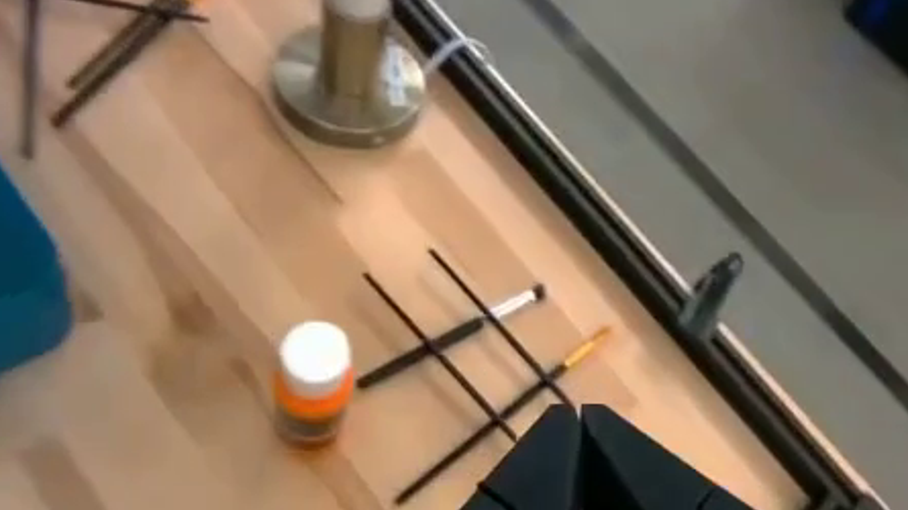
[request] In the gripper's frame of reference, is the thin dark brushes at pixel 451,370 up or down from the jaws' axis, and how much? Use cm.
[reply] down 10 cm
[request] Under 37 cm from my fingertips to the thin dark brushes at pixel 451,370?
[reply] yes
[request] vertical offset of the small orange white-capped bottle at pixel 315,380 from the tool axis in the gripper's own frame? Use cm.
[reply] down 6 cm
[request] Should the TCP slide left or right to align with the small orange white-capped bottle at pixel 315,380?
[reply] left
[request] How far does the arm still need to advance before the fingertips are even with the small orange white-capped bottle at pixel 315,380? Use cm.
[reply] 14 cm
